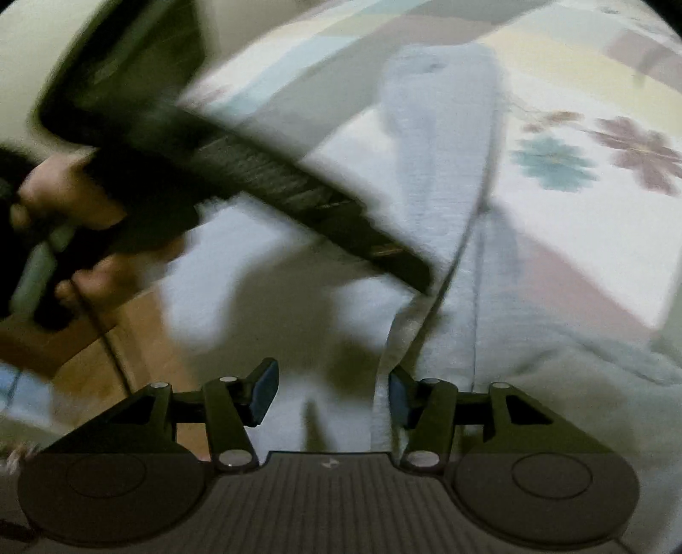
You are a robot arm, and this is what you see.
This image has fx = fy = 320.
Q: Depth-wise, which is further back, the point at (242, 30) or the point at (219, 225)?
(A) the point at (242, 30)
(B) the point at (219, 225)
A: A
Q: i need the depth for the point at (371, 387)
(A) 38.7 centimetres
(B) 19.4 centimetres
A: B
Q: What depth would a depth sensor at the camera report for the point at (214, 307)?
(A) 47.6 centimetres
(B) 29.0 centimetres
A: B
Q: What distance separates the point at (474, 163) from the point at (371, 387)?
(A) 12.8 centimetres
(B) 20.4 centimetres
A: B
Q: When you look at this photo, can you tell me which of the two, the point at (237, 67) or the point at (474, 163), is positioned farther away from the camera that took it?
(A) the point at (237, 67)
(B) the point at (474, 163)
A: A
